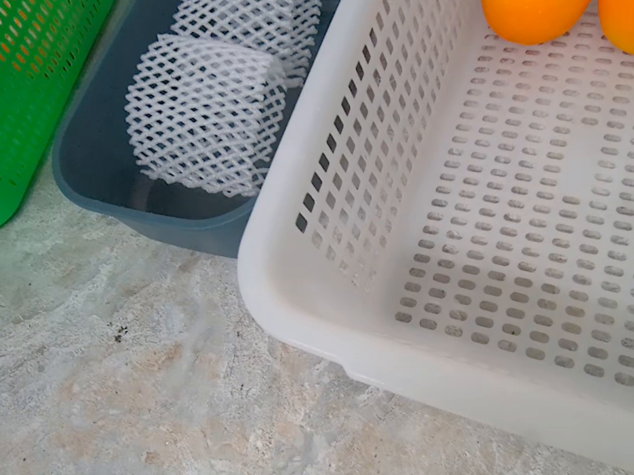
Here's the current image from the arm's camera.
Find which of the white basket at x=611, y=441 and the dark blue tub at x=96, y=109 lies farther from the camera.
the dark blue tub
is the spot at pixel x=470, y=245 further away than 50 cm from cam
no
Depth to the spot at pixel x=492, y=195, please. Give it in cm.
28.6 cm
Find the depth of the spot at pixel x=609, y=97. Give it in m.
0.288 m
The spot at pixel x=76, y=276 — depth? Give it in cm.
37.8 cm
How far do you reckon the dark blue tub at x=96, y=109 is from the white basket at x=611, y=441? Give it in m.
0.354 m
